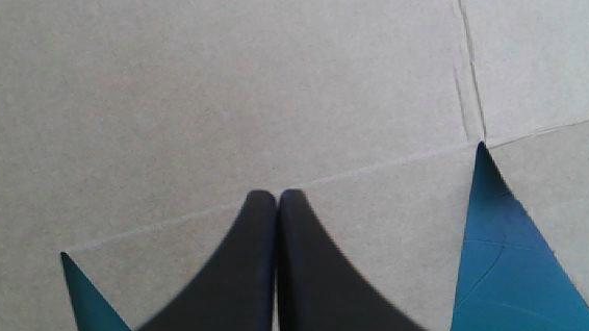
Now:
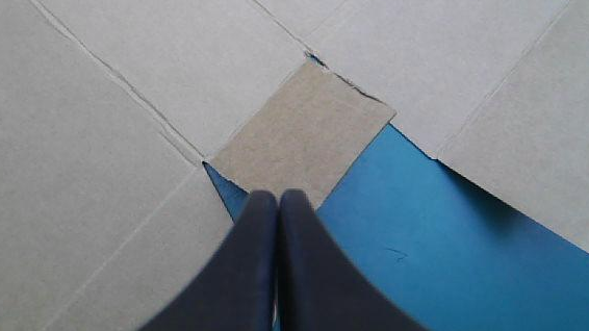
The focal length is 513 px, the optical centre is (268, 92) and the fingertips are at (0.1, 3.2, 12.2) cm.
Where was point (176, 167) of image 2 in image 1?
[445, 127]
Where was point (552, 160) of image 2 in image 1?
out of view
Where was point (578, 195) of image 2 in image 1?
out of view
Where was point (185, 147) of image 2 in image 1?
[472, 109]
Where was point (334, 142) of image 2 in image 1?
out of view
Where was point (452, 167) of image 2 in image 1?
out of view
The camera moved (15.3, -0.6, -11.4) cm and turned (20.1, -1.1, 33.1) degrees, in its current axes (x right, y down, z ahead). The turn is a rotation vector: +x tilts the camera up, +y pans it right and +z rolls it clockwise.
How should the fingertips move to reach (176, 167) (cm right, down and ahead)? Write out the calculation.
Match in image 1: (445, 127)
Lens distortion: small
Without the rotation = (445, 127) rotated by (-20.1, 1.1, -33.1) degrees = (507, 193)
Parallax in x = 507 − 176 = 331 px
Pixels from centre = 507 − 268 = 239 px
Depth = (focal length × move right − pixels from centre × move ahead) ÷ parallax = (513 × 15.3 − 239 × (-11.4)) ÷ 331 = (7848.9 − (-2724.6)) ÷ 331 = 10573.5 ÷ 331 = 31.9 cm
Right of the camera = (x − centre x) × depth ÷ focal length = (176 − 268) × 31.9 ÷ 513 = -5.7 cm
Down from the camera = (y − centre y) × depth ÷ focal length = (167 − 92) × 31.9 ÷ 513 = 4.7 cm
From the fingertips = (right, down, depth) − fingertips = (-5.7, 4.7, 31.9) − (0.1, 3.2, 12.2) = (-5.8, 1.5, 19.7) cm
Between the fingers? no
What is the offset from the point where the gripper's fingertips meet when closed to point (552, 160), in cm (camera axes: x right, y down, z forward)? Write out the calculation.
Match in image 1: out of view, so can't triangulate
Estimated depth ≈ 29.8 cm
Right of the camera ≈ 16.3 cm
Down from the camera ≈ 3.9 cm
From the fingertips = (right, down, depth) − fingertips = (16.3, 3.9, 29.8) − (0.1, 3.2, 12.2) = (16.2, 0.7, 17.6) cm
Between the fingers? no
